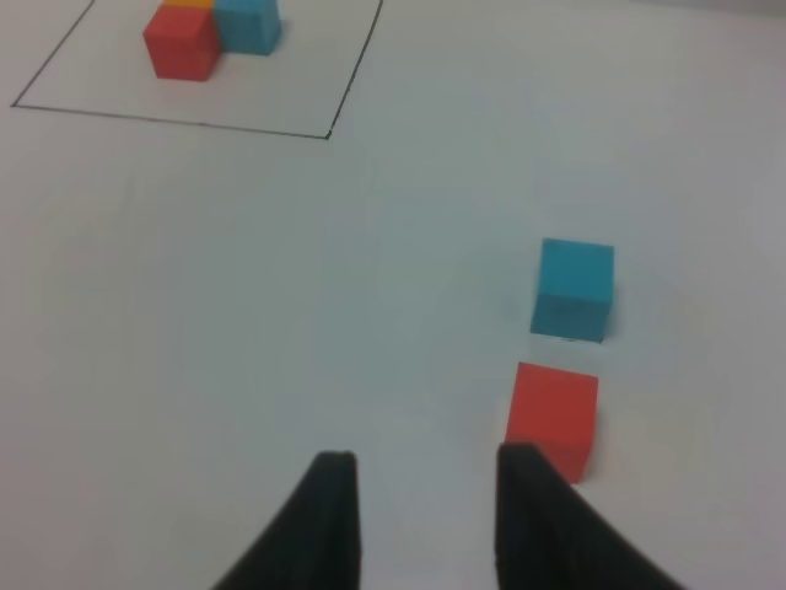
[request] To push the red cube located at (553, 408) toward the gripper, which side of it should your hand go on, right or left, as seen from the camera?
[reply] Right.
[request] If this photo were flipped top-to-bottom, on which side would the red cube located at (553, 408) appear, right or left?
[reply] Right.
